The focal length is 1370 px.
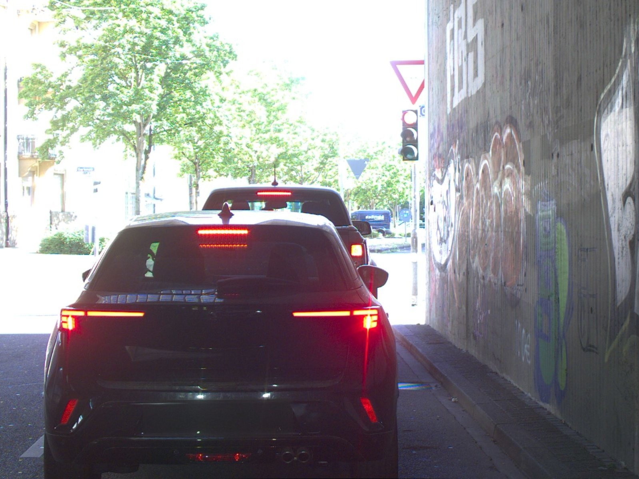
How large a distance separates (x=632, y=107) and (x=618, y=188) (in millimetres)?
559

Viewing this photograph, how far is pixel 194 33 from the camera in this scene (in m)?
55.8

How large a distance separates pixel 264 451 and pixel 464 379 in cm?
606

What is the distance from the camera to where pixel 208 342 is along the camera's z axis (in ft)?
21.0

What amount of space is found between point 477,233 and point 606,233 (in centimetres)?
587

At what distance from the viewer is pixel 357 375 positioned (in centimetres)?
647

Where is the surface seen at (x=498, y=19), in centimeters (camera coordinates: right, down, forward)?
(164, -201, 1254)

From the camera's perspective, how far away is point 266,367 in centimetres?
650

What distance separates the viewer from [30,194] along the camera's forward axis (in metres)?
63.8

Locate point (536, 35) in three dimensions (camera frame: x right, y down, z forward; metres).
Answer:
(1.68, -1.56, 10.53)

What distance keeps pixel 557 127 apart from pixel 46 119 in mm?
49595

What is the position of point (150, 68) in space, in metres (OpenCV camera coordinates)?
(-7.24, -7.30, 58.80)

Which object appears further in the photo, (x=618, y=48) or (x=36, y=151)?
(x=36, y=151)

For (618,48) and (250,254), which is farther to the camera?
(618,48)

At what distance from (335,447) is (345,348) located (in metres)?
0.47

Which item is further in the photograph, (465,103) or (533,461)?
(465,103)

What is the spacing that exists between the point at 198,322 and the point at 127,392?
0.47 meters

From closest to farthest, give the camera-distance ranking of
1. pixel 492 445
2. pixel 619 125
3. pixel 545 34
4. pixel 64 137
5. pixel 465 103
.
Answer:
pixel 619 125
pixel 492 445
pixel 545 34
pixel 465 103
pixel 64 137

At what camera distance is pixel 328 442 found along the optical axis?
6.49 metres

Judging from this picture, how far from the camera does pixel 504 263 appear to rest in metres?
12.2

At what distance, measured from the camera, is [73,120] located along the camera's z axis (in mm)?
60532

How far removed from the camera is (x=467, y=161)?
14.9 m

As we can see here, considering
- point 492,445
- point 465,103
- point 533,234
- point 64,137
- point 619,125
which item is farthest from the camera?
point 64,137
